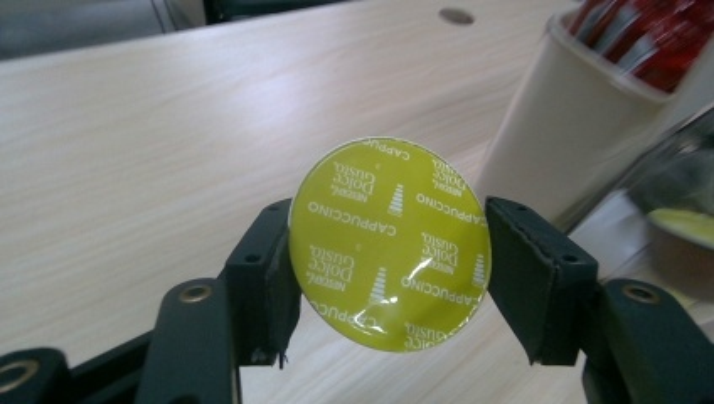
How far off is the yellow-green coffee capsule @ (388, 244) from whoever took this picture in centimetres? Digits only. 8.2
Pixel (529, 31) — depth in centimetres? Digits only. 49.3
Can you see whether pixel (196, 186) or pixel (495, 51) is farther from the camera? pixel (495, 51)
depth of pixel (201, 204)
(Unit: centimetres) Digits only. 25.6
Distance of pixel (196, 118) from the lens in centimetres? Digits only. 30.9
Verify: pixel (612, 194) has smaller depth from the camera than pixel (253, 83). yes
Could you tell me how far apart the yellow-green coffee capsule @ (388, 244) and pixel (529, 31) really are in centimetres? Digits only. 52.8
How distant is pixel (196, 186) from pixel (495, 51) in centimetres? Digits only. 38.1
